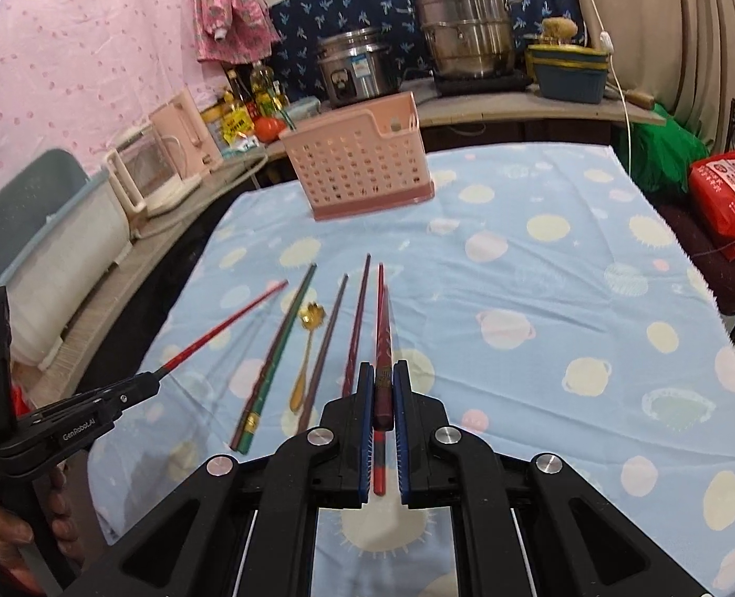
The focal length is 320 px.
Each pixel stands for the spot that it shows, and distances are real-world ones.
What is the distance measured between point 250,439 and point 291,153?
1.178ft

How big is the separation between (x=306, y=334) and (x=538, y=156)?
1.488ft

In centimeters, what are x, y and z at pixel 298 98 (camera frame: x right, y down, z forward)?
(-32.0, -89.1, 123.9)

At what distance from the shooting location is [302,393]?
26.9cm

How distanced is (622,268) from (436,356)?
0.689 feet

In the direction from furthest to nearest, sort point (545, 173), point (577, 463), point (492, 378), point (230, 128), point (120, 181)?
1. point (230, 128)
2. point (120, 181)
3. point (545, 173)
4. point (492, 378)
5. point (577, 463)

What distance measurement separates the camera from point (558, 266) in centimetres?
27.8

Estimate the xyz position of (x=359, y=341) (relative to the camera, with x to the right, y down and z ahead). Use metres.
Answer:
(-0.008, 0.039, 0.294)

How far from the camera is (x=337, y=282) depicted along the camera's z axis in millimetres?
362

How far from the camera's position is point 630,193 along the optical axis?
1.061 ft

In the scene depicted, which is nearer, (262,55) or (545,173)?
(545,173)

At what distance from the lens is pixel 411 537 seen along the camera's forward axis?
16.4 cm

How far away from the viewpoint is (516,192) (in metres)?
0.39

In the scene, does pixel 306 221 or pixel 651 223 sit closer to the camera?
pixel 651 223

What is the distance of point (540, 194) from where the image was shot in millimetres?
370

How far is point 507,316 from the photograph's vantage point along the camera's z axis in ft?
0.85

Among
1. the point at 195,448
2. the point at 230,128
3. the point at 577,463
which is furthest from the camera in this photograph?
the point at 230,128

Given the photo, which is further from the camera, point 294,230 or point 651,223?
point 294,230

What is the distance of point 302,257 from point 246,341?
0.457 ft

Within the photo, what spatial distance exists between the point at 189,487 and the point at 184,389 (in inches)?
12.35

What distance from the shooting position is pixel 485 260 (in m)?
0.32

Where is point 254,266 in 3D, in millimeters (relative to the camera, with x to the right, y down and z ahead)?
(-163, -45, 448)

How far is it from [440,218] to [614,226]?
0.718 feet
